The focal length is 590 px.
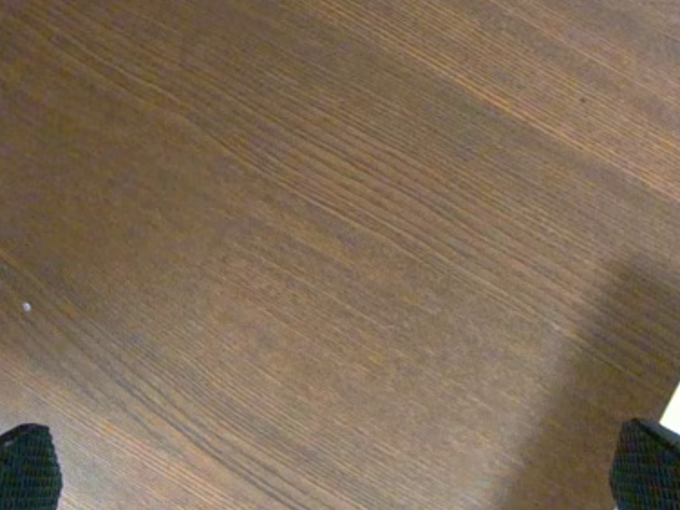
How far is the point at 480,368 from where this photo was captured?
0.343 m

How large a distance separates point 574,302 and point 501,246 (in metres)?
0.053

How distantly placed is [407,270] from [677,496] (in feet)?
0.897

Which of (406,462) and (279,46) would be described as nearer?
(406,462)

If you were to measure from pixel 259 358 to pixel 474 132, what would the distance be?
0.188m

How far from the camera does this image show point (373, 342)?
1.144ft

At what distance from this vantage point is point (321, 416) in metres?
0.347

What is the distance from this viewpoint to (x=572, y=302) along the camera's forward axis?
34.3cm

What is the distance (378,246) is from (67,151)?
20.7cm

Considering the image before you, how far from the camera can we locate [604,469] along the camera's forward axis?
334 millimetres

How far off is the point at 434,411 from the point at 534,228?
4.82 inches

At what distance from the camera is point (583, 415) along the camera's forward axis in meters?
0.337

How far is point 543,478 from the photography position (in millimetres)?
336

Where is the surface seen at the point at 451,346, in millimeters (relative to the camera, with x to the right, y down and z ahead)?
(65, 53, 346)

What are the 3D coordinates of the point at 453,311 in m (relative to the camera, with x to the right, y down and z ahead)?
(0.067, 0.034, 0.347)

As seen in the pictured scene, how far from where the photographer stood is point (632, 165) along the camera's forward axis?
1.140 feet

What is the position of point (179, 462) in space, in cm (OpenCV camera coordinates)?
(-9.5, 12.3, 35.0)

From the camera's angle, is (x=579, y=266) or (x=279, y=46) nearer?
(x=579, y=266)

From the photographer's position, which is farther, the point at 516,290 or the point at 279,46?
the point at 279,46

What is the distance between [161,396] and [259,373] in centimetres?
6.1

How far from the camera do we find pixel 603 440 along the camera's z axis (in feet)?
1.100
